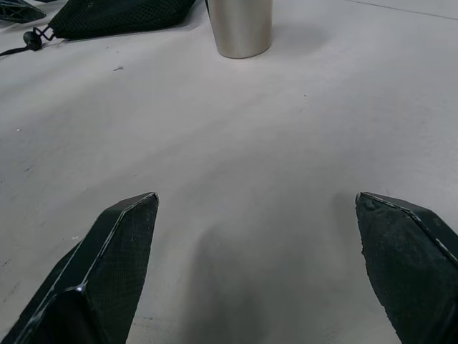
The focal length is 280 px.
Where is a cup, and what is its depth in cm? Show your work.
Position in the image: (241, 28)
Edges: (212, 29), (271, 29)
Size in pixels = 271 - 212 = 59 px
Physical size ≈ 4.7 cm
Depth = focal length · physical size / size in pixels = 280 · 4.7 / 59 = 22.3 cm
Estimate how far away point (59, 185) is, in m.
0.157
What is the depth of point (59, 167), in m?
0.167
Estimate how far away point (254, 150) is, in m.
0.157
